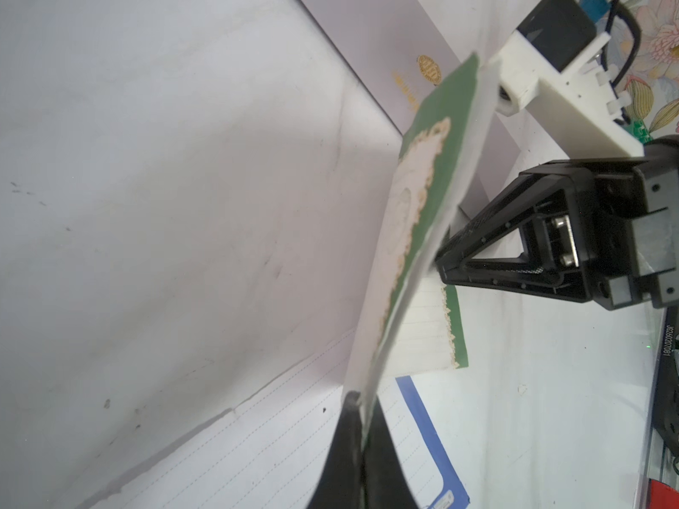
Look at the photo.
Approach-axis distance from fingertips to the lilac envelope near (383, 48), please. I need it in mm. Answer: I'd say 188 mm.
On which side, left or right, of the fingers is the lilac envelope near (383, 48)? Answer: Right for the lilac envelope near (383, 48).
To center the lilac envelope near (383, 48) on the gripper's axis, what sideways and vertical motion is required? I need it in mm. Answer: Go 14 mm right and 116 mm up.
